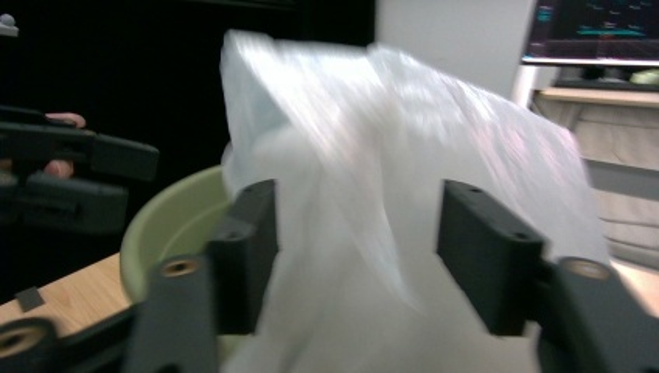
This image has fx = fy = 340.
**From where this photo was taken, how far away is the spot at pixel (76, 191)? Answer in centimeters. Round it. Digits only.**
16

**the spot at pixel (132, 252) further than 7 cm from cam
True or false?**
true

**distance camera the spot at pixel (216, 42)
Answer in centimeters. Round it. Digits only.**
127

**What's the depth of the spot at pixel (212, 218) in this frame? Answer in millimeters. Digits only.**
266

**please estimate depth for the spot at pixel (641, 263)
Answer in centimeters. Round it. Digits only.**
150

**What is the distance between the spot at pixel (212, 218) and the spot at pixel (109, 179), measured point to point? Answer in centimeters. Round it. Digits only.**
106

